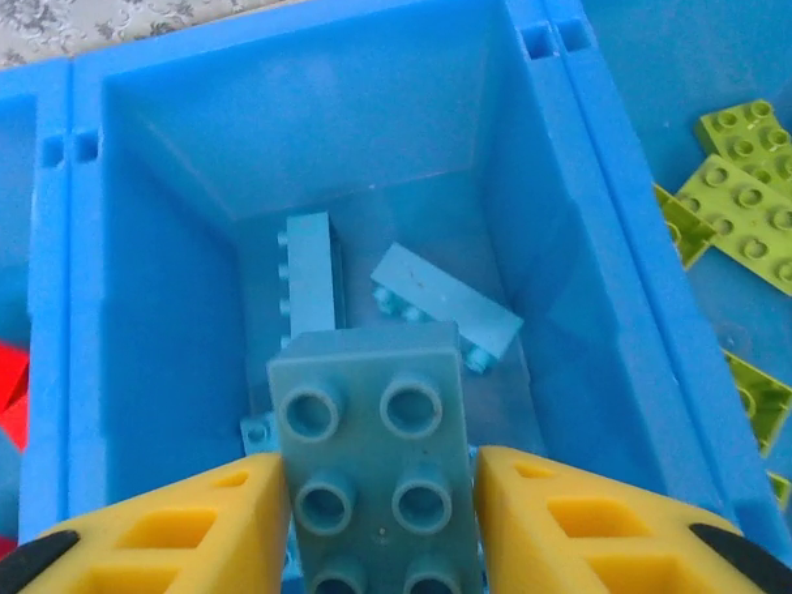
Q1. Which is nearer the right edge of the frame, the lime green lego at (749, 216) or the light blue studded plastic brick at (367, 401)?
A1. the lime green lego

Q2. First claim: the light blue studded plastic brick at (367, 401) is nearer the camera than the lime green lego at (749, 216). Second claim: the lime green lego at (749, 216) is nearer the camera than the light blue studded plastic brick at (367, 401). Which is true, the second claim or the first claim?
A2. the first claim

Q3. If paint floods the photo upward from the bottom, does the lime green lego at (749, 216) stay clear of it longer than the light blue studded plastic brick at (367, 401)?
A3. yes

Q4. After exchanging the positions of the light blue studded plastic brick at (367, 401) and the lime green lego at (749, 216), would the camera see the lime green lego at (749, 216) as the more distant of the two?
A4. no

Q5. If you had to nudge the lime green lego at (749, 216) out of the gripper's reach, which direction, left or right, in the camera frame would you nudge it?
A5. right

